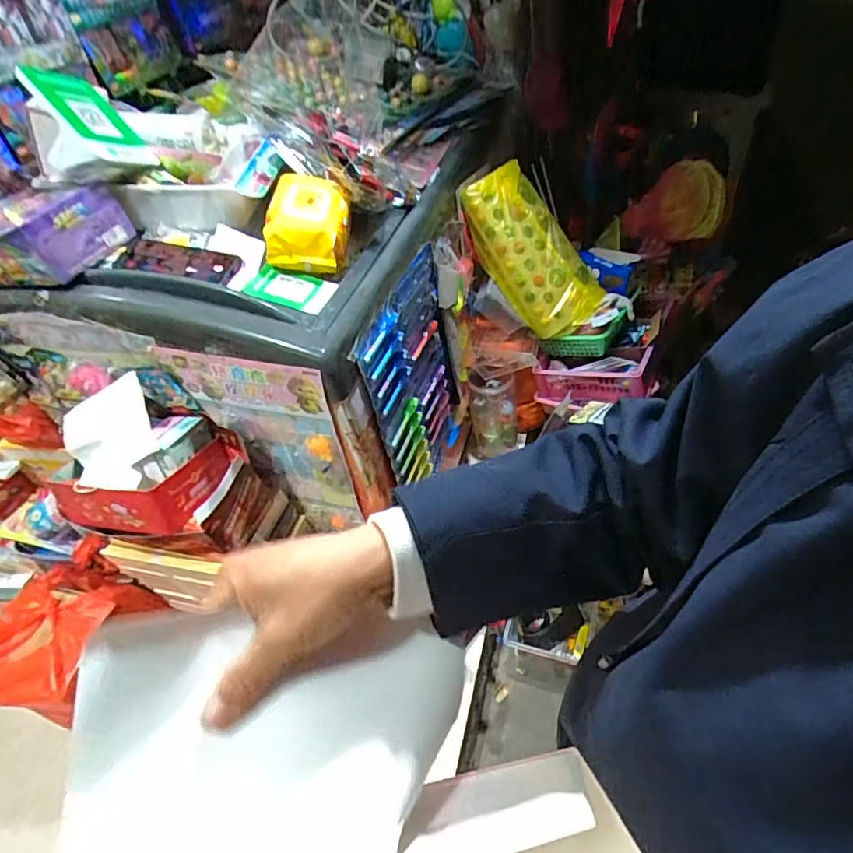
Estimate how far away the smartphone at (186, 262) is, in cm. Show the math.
Edges: (121, 252), (238, 272)
Physical size across the line of sight ~ 18.4 cm
Size in the image = sqrt((238 - 121)**2 + (272 - 252)**2) = 119 px
Focal length ~ 530 px
Distance from the camera = focal length * physical size / size in the image = 530 * 18.4 / 119 = 81.9 cm
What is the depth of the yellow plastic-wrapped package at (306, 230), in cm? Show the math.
Edges: (306, 174), (306, 274)
Physical size across the line of sight ~ 16.4 cm
Size in the image = 274 - 174 = 100 px
Distance from the camera = focal length * physical size / size in the image = 530 * 16.4 / 100 = 86.9 cm
